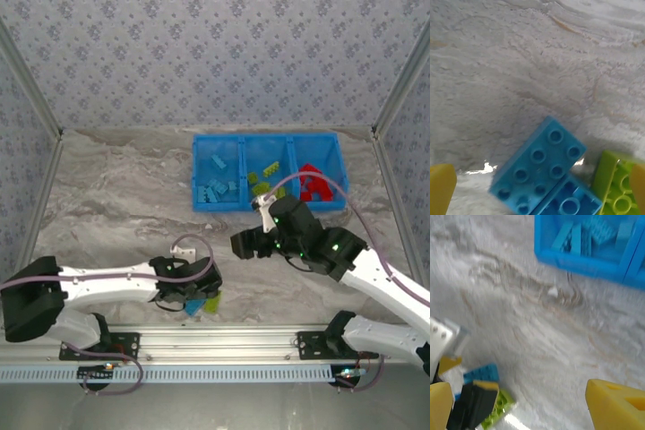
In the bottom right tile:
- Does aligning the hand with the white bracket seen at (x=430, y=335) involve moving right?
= nope
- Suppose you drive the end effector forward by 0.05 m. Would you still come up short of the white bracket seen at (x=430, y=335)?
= yep
